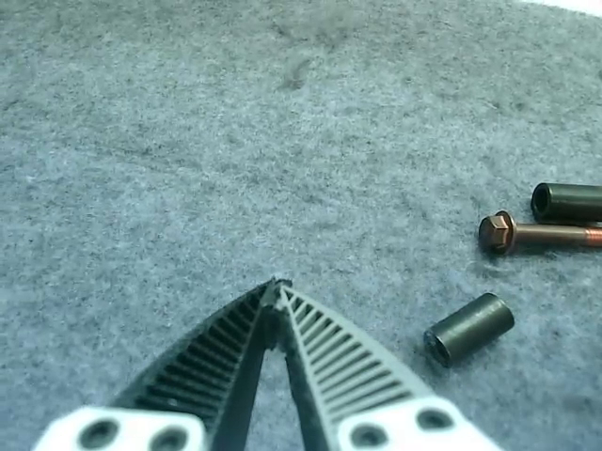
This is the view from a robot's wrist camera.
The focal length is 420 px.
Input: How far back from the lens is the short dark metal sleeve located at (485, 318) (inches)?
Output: It's 7.0 in away.
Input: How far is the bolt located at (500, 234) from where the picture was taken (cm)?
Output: Approximately 19.6 cm.
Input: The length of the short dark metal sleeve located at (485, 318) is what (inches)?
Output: It measures roughly 1.5 in.
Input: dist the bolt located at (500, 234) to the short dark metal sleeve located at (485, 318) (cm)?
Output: They're about 4.2 cm apart.
